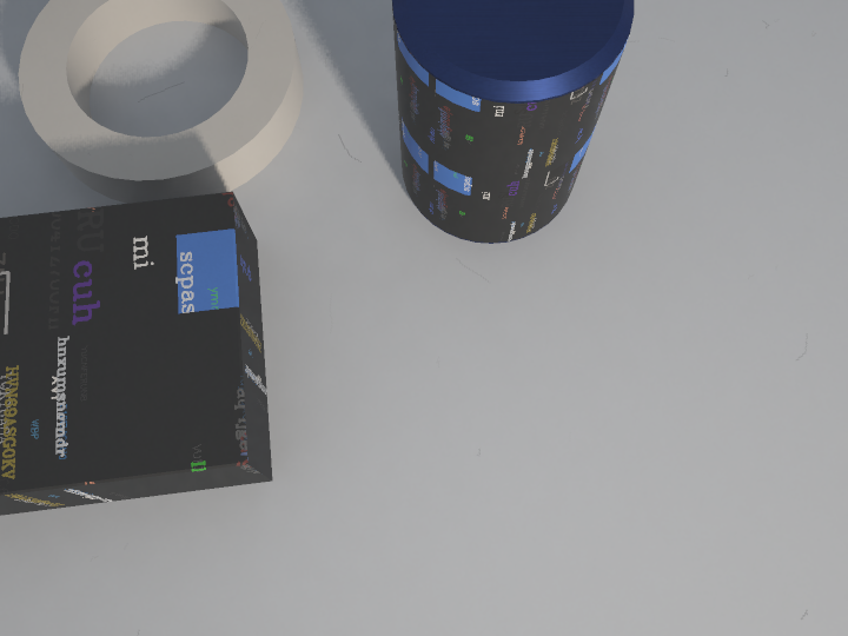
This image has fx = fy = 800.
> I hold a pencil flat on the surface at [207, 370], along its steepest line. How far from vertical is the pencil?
90°.
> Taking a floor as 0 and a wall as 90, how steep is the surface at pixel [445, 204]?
90°.
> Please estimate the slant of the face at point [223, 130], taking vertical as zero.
90°.
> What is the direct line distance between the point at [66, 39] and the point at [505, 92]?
21.1cm.
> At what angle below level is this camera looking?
72°.
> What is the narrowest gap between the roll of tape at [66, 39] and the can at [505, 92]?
5.0cm.
